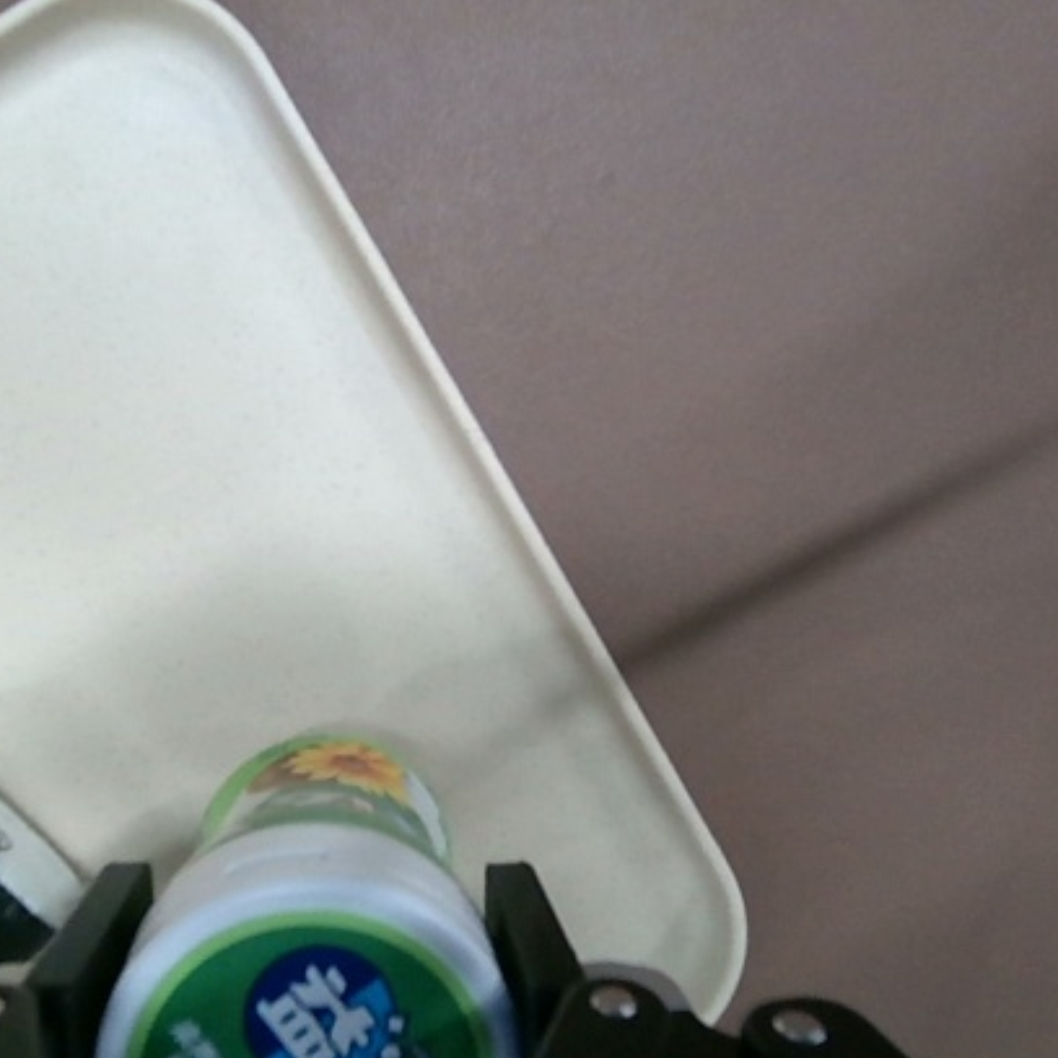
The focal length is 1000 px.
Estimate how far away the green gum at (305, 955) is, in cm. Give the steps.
True size ~ 4.5 cm
Edges: (130, 955), (493, 955)
Size in pixels = 493 - 130 = 363 px
Distance = focal length * true size / size in pixels = 1000 * 4.5 / 363 = 12.4 cm
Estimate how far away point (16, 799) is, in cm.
22.8
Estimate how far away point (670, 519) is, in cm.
22.4
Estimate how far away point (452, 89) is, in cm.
21.3
